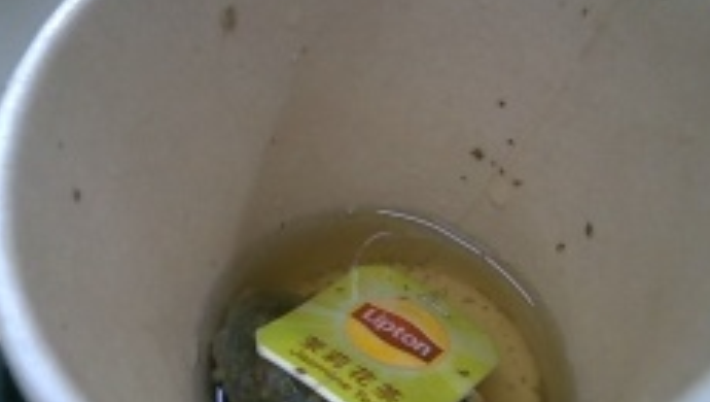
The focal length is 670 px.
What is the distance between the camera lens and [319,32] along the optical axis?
119 mm

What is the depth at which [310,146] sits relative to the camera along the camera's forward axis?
0.141 metres

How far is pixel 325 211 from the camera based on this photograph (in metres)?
0.157

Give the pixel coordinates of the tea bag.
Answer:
(371, 360)

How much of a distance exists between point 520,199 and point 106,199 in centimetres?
7.9

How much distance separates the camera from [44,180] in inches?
2.92

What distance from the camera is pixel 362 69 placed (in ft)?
0.422

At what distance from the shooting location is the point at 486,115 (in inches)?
4.99

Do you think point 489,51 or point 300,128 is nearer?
point 489,51

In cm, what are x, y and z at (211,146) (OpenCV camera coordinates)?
(-2.5, -0.9, 11.6)

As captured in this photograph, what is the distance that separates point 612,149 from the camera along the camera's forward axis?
0.100m

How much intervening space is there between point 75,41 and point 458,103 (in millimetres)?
73

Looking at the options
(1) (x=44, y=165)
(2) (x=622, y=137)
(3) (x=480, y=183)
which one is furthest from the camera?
(3) (x=480, y=183)

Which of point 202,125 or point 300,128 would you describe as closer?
point 202,125

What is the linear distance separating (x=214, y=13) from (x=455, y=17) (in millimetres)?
41

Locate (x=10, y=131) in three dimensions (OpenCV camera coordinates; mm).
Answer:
(-37, -8, 70)

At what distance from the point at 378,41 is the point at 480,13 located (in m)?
0.020

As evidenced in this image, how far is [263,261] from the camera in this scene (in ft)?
0.487
